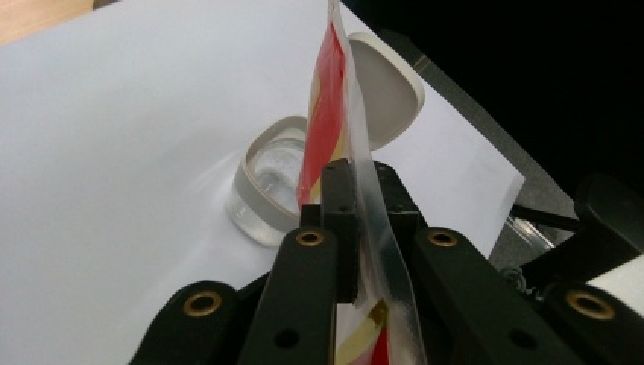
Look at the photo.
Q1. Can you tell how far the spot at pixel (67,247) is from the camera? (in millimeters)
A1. Around 255 mm.

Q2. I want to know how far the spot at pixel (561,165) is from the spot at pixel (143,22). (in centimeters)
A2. That's roughly 136.2 cm.

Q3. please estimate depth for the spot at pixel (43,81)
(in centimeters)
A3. It's 29.2 cm away.

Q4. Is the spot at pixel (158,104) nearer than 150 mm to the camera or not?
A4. No.

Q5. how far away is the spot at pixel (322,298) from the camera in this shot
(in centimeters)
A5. Roughly 5.8 cm.

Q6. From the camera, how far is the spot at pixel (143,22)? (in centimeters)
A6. Maybe 34.9 cm.

